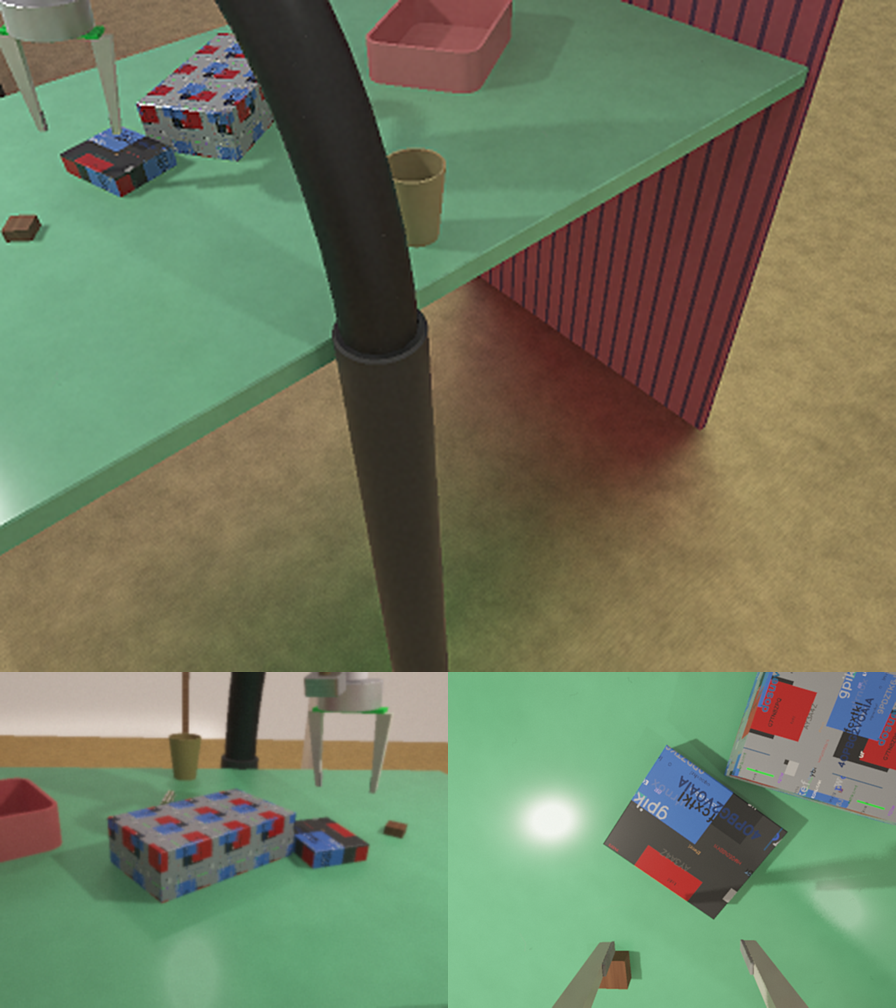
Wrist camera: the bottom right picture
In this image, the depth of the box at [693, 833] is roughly 19.5 centimeters.
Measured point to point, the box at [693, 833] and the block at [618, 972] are 14.8 centimeters apart.
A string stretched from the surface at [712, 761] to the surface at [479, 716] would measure 19.2 centimeters.
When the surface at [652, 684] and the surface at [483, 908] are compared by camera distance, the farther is the surface at [483, 908].
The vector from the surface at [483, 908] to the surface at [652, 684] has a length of 25.5 centimeters.
